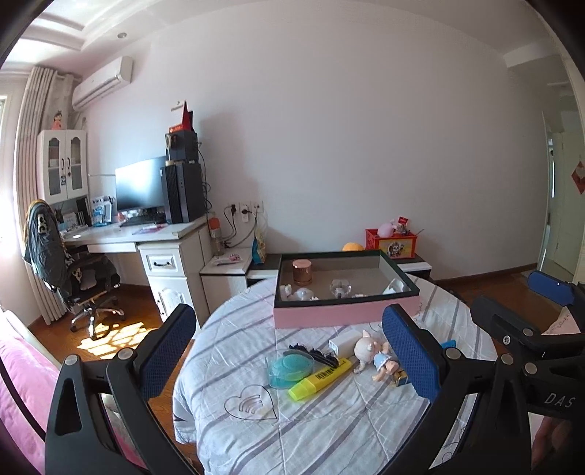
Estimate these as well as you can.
Compared with the pink box seen at (344, 310), is the yellow highlighter seen at (320, 377) closer to the camera? Format: JSON
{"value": true}
Camera-to-copper jar seen at (302, 272) range? Report lengths in meters. Format: JSON
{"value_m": 0.54}
How far back from the lens is the teal dish seen at (290, 367)? Report lengths in meters. Format: JSON
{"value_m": 0.27}
